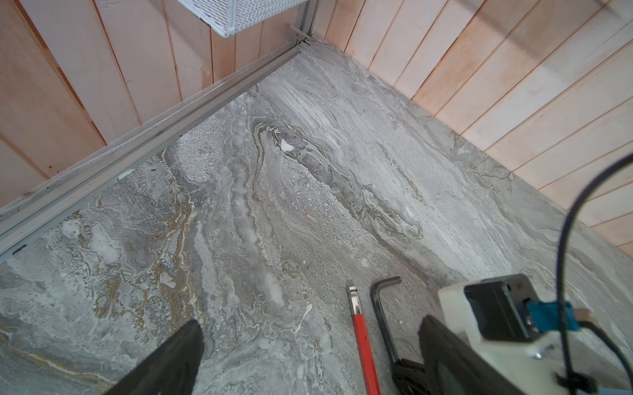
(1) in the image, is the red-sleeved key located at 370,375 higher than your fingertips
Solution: No.
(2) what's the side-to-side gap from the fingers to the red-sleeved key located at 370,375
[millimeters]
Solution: 59 mm to the right.
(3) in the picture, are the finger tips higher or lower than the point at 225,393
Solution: Higher.
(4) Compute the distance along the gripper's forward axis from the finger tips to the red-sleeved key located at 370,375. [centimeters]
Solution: 5.9 cm.
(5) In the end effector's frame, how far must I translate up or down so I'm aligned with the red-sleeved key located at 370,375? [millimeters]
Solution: 144 mm down.
